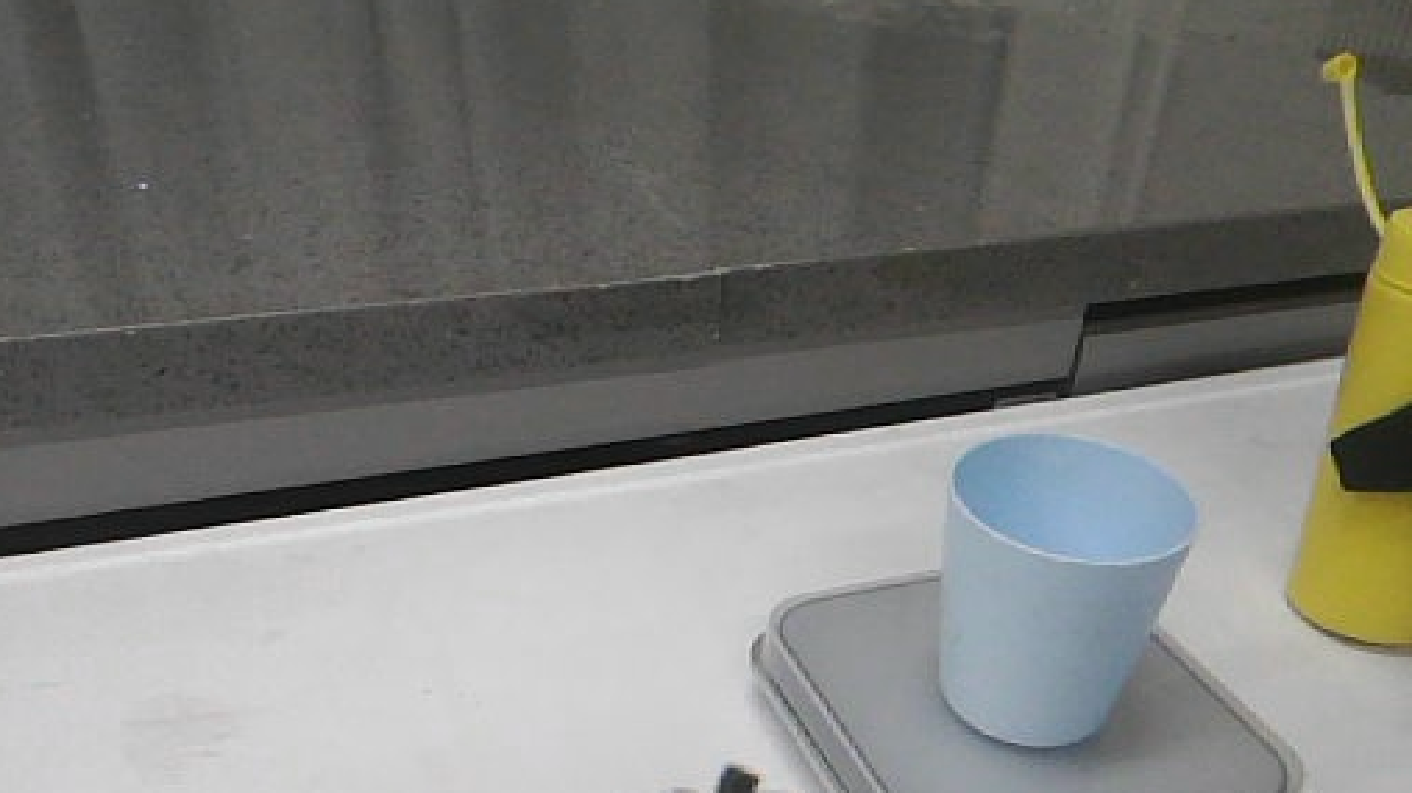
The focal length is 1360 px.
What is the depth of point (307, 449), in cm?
59.3
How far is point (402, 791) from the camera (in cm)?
46.6
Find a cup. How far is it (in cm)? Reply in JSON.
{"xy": [1068, 530], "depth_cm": 45.8}
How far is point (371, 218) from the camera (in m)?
0.634
